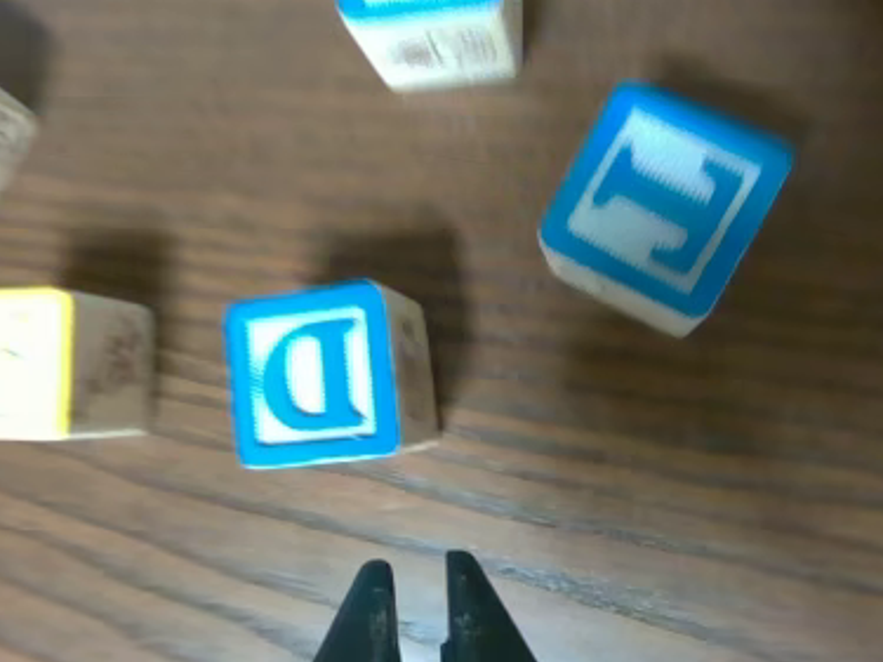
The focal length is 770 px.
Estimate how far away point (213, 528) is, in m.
0.17
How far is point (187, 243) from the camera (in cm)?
17.9
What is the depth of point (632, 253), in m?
0.12
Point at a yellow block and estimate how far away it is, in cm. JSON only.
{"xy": [38, 363], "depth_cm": 15.1}
